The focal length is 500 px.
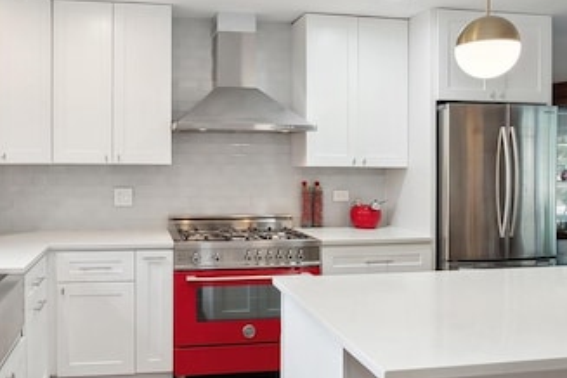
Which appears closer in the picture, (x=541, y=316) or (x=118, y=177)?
(x=541, y=316)

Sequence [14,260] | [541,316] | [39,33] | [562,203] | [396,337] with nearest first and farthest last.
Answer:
[396,337] < [541,316] < [14,260] < [39,33] < [562,203]

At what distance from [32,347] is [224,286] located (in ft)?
3.80

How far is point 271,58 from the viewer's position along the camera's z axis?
12.4 ft

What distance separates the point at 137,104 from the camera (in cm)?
319

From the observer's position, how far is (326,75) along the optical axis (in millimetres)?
3576

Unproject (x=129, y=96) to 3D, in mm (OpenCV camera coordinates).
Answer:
(-1025, -613, 3168)

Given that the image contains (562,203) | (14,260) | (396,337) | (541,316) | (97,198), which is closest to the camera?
(396,337)

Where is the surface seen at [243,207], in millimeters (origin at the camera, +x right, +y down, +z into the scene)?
(-320, 130, 3758)

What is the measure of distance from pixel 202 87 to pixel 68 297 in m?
1.72

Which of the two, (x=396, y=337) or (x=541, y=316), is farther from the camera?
(x=541, y=316)

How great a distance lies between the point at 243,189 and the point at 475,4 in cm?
199

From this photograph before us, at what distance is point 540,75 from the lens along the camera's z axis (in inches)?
148

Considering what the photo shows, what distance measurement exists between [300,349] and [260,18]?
2573 millimetres

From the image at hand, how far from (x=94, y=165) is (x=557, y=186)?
10.9ft

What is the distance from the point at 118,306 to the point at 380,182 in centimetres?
221

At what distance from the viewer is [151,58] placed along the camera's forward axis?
3.19 metres

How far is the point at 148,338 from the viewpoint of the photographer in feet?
9.79

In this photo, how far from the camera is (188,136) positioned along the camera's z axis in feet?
11.8

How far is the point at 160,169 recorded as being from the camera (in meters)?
3.57

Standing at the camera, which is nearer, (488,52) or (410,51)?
(488,52)

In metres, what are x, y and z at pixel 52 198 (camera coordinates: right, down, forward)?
(-1.63, 0.07, 3.34)

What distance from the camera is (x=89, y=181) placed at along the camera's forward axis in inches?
134
